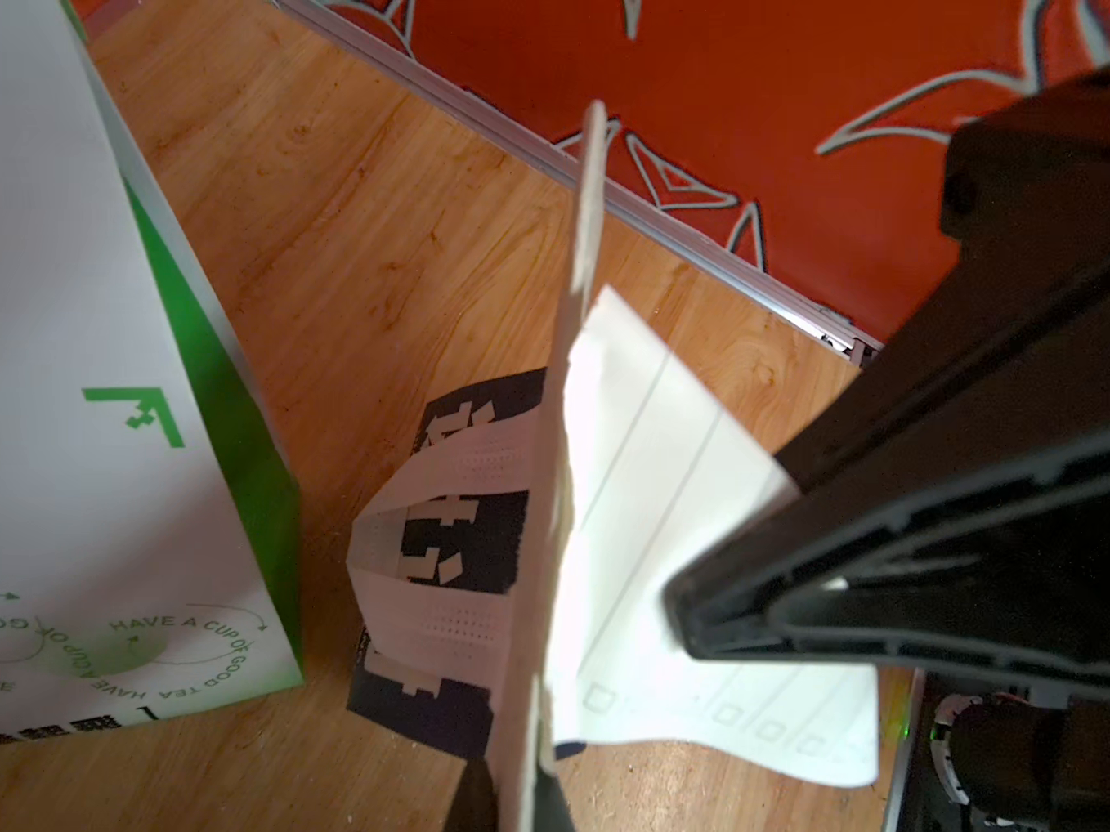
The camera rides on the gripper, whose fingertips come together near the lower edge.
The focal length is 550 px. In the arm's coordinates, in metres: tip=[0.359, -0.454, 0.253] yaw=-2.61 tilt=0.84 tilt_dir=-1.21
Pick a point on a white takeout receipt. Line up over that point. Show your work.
White takeout receipt: pixel (641, 509)
Where the gripper would land: (509, 785)
Error right in the image ≈ 0.015 m
Error up in the image ≈ 0.038 m
Image right, in the arm's axes = (cos(yaw), sin(yaw)) = (cos(-2.61), sin(-2.61)) = (-0.862, -0.507)
Image up, in the arm's axes = (-sin(yaw), cos(yaw)) = (0.507, -0.862)
Move = error right × image right + error up × image up = 0.015 × (-0.862, -0.507) + 0.038 × (0.507, -0.862) = (0.006, -0.040) m
Goal = tip + move = (0.359, -0.454) + (0.006, -0.040) = (0.365, -0.494) m
Distance to move = √(0.006² + (-0.040)²) = 0.040 m
Lined up before moving (within 0.02 m)? 0.040 ≥ 0.02, so no
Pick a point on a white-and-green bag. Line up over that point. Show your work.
White-and-green bag: pixel (11, 426)
Where the gripper would land: (509, 785)
Error right in the image ≈ -0.116 m
Error up in the image ≈ 0.072 m
Image right, in the arm's axes = (cos(yaw), sin(yaw)) = (cos(-2.61), sin(-2.61)) = (-0.862, -0.507)
Image up, in the arm's axes = (-sin(yaw), cos(yaw)) = (0.507, -0.862)
Move = error right × image right + error up × image up = -0.116 × (-0.862, -0.507) + 0.072 × (0.507, -0.862) = (0.136, -0.003) m
Goal = tip + move = (0.359, -0.454) + (0.136, -0.003) = (0.495, -0.457) m
Distance to move = √(0.136² + (-0.003)²) = 0.136 m
Lined up before moving (within 0.02 m)? 0.136 ≥ 0.02, so no
